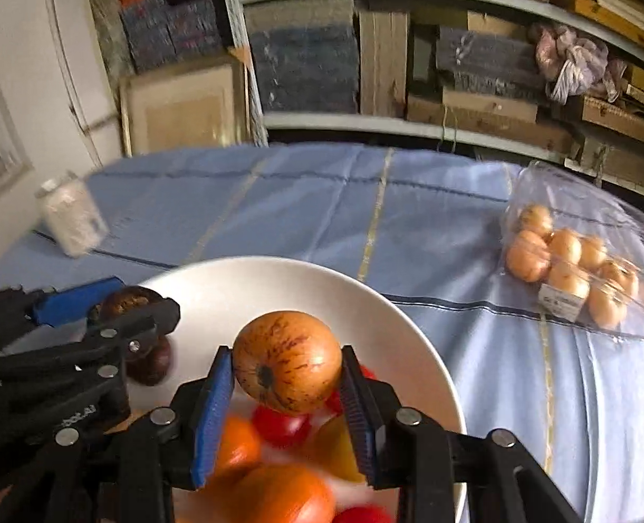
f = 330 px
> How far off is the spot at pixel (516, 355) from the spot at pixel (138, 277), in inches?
12.9 inches.
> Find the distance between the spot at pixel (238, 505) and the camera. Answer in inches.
4.0 inches.
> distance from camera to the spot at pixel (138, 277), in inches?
10.8 inches.
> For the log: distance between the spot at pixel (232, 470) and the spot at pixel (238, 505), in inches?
0.8 inches.
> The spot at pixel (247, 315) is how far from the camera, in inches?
8.7 inches.
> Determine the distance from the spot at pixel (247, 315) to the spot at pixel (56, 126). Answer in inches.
54.1 inches.
